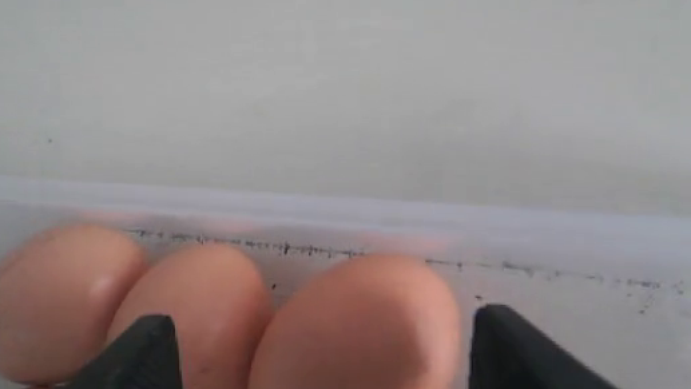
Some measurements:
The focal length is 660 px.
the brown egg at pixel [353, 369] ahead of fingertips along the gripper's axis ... 1.9 centimeters.
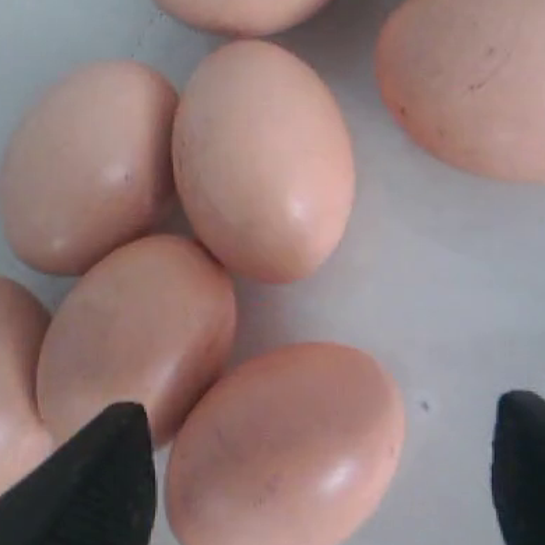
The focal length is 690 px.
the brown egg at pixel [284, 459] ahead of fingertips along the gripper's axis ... 1.3 centimeters.
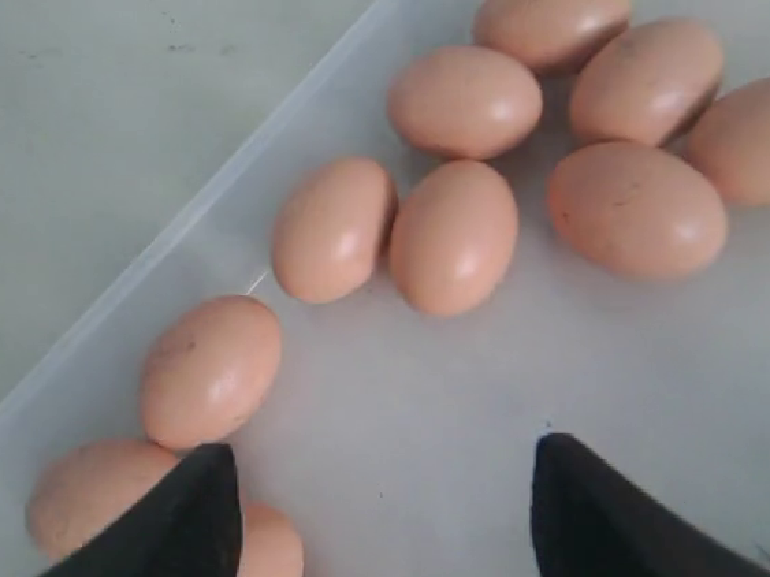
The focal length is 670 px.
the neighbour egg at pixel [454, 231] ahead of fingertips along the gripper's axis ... 11.4 centimeters.
